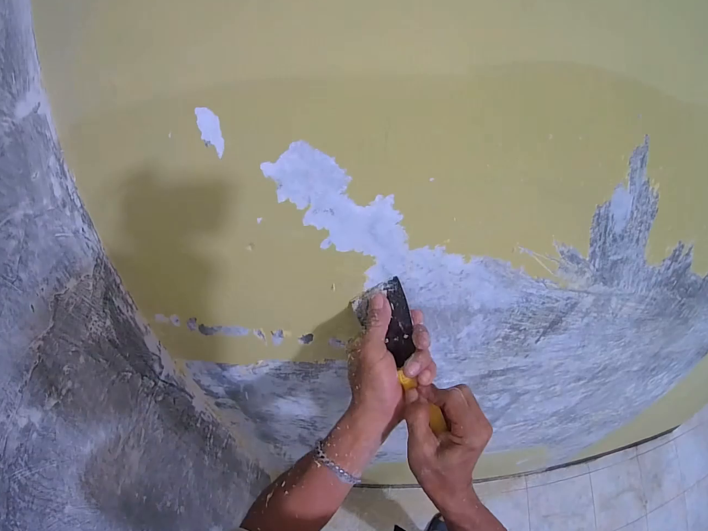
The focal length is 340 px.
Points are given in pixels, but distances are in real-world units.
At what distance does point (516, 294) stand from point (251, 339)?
0.346 meters

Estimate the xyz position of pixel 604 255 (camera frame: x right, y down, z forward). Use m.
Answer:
(0.293, -0.009, 0.312)

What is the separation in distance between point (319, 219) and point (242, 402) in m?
0.495

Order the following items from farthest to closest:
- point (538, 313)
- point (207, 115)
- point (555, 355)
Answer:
point (555, 355) → point (538, 313) → point (207, 115)

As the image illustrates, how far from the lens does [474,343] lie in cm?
43.1

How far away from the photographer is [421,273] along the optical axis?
34.1 cm

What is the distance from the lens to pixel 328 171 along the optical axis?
10.41 inches

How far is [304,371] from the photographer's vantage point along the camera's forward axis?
0.500 metres

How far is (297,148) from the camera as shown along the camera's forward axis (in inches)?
9.86

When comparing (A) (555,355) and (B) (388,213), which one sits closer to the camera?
(B) (388,213)

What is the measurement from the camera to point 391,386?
12.11 inches

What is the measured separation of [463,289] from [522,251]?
7.9 cm

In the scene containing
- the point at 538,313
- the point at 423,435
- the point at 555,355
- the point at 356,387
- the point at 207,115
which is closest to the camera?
the point at 207,115

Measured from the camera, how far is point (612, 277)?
0.336 metres

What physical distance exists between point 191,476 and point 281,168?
2.157 feet

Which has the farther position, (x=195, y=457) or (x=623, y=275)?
(x=195, y=457)

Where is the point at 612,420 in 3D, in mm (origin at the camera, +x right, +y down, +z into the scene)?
(871, 528, 788)

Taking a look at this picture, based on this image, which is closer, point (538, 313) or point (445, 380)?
point (538, 313)

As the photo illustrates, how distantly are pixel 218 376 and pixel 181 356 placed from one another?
7.7cm

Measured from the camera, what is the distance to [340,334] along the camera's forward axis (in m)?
0.427

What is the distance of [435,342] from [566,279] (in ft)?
0.611

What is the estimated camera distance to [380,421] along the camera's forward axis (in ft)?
1.014

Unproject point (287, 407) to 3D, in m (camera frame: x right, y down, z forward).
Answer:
(-0.128, 0.279, 0.610)
